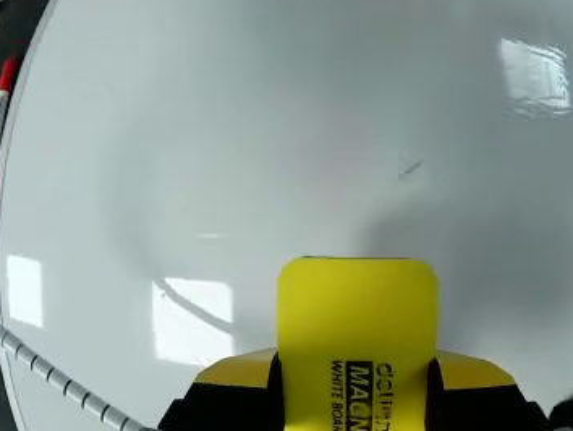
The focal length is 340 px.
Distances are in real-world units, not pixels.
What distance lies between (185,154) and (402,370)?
0.167 m

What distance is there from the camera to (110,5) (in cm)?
22.8

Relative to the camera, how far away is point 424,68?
0.599 ft

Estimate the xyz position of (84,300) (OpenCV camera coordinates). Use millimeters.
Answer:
(-142, 57, 202)

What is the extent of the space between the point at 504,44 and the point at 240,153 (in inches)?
7.48

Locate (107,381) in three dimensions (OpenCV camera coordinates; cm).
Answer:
(-13.1, 11.3, 19.5)

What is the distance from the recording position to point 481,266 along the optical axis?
16.7cm

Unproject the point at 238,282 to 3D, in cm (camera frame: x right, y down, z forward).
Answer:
(-2.7, 3.7, 18.7)

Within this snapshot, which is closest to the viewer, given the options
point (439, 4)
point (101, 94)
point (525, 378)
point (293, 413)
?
point (293, 413)

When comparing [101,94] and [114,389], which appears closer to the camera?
[114,389]

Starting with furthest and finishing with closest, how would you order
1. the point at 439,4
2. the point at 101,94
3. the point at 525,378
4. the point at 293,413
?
1. the point at 101,94
2. the point at 439,4
3. the point at 525,378
4. the point at 293,413

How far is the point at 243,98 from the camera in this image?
0.197m

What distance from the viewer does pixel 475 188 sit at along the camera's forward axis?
0.563 feet

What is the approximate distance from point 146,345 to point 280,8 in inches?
9.19

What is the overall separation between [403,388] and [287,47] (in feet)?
0.637

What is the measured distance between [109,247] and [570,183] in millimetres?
301

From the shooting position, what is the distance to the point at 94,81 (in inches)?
8.61

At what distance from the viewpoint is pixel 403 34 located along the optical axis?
187 mm

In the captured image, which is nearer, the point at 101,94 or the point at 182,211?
the point at 182,211

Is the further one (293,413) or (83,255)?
(83,255)

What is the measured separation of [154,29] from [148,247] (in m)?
0.156

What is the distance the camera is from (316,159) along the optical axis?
187 millimetres

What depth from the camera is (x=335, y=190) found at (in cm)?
18.4
